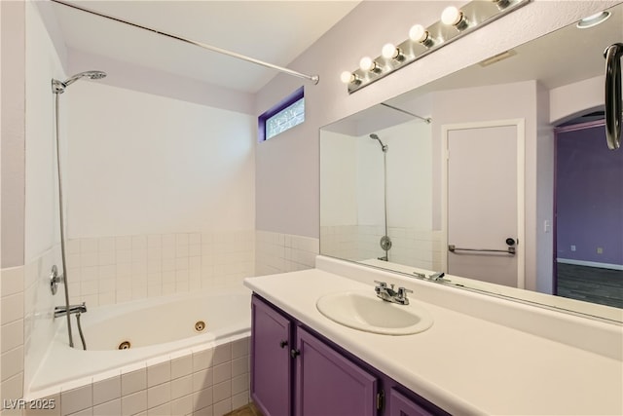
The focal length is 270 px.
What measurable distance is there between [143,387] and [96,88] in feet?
7.36

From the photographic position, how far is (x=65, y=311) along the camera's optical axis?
71.4 inches

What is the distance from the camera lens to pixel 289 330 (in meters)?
1.26

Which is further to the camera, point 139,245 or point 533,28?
point 139,245

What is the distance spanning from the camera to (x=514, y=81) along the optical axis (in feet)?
3.52

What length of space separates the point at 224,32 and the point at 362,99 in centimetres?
114

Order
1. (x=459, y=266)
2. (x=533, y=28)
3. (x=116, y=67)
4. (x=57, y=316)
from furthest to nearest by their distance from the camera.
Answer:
(x=116, y=67) > (x=57, y=316) > (x=459, y=266) > (x=533, y=28)

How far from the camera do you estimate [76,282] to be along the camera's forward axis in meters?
2.15

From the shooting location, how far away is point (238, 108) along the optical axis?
9.59 ft

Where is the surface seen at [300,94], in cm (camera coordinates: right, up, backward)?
(-10, 99, -240)

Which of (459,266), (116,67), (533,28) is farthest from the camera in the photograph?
(116,67)

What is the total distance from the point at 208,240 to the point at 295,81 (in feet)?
5.63

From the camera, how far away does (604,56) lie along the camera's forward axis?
87cm

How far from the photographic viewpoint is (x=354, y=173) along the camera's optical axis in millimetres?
1900

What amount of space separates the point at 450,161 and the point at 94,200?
2.61 m

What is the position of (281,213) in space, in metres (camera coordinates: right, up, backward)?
(-0.28, -0.05, -2.55)

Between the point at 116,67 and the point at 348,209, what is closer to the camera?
the point at 348,209

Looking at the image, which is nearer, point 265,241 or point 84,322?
point 84,322

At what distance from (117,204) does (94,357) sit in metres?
1.27

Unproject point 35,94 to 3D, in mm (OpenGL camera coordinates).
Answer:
(-1412, 578, -1401)

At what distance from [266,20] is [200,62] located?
841 millimetres

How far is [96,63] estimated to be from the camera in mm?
2232

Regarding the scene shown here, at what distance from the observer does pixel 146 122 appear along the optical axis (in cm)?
244
